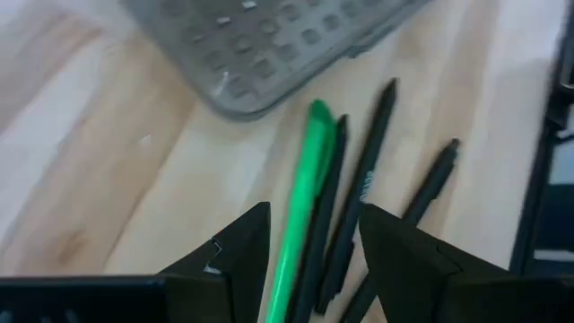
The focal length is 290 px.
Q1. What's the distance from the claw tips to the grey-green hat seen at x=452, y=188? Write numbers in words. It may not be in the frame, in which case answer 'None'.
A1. None

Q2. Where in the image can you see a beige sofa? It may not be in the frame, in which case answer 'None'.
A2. None

Q3. Where in the image can you see a dark pen? It may not be in the frame, in which case answer 'None'.
A3. x=327, y=216

